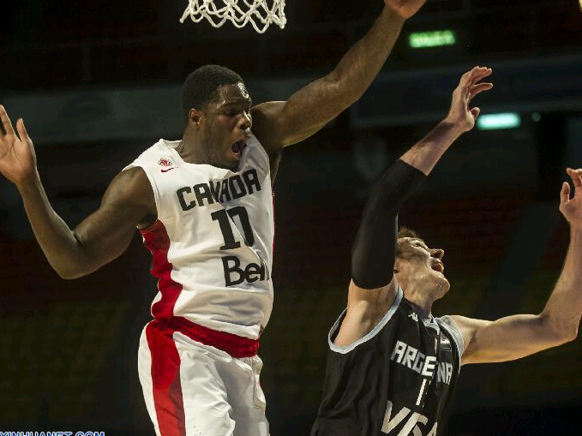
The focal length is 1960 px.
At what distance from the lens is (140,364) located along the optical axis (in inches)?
273

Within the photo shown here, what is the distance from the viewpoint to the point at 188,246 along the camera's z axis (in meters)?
6.95

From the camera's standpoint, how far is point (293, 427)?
14.7m

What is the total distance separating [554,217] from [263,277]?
12283 mm

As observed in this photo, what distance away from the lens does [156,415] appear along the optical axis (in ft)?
22.3

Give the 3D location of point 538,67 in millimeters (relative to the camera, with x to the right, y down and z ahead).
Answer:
(2426, -1477, 19168)

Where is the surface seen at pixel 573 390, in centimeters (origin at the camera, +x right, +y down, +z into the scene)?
(225, 137, 1556)

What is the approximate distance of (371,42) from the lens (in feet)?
23.4

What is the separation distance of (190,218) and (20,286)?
482 inches

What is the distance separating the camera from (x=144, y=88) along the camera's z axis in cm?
1943

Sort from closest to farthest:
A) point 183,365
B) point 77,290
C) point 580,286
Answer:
point 183,365 < point 580,286 < point 77,290

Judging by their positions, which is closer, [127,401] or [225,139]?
[225,139]

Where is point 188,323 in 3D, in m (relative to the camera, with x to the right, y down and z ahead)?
(-0.36, 0.37, 6.86)

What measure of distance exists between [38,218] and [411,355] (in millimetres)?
1619

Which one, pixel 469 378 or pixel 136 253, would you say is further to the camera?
pixel 136 253

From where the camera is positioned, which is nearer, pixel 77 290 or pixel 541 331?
pixel 541 331

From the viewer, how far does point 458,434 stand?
1425cm

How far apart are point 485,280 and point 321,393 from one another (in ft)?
8.93

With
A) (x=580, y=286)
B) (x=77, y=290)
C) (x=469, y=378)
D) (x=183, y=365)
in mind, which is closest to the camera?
(x=183, y=365)

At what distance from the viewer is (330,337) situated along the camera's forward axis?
739 centimetres

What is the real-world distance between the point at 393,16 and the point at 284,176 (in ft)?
45.6

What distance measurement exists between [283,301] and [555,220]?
2961mm

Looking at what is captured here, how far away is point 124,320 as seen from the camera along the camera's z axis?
17.7 meters
